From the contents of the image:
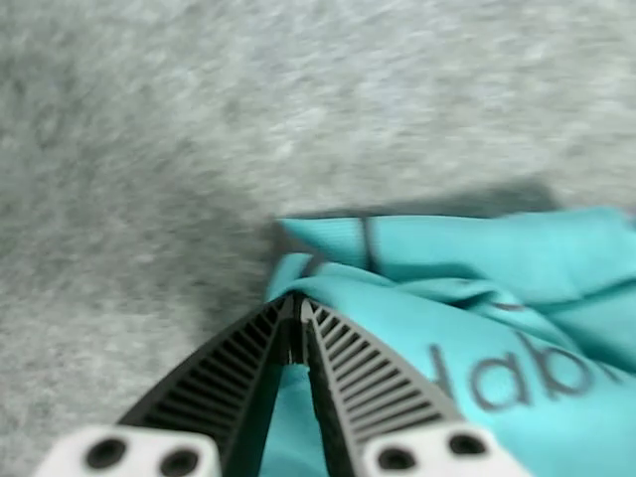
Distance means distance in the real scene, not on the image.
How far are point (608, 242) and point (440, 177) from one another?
47 mm

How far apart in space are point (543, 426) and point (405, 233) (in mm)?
58

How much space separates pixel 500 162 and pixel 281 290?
0.075 m

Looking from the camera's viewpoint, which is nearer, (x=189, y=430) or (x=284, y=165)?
(x=189, y=430)

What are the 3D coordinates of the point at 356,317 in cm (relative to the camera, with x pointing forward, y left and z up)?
(11.4, -1.0, -2.0)

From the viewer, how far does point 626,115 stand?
13.1 centimetres

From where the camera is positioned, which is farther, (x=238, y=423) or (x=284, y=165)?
(x=284, y=165)

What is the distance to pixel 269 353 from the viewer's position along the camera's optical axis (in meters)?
0.104

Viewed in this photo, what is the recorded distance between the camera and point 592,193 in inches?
5.30

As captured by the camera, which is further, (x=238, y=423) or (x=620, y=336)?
(x=620, y=336)

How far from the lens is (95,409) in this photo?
0.489 feet

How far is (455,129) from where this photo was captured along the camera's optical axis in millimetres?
133

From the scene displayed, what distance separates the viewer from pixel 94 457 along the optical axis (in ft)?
0.225

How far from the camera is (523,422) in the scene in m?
0.104

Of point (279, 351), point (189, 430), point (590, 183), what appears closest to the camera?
point (189, 430)

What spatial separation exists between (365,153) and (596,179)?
0.227 ft

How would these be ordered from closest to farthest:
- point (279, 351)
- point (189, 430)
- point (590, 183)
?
point (189, 430) < point (279, 351) < point (590, 183)

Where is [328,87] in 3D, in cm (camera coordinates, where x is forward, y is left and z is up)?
(13.2, -0.3, 4.4)

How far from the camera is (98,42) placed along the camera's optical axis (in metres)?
0.132

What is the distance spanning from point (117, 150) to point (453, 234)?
10.2 cm

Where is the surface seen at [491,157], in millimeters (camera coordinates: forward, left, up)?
(134, -52, 24)

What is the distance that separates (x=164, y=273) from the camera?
0.463 ft

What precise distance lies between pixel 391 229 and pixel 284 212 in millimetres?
33
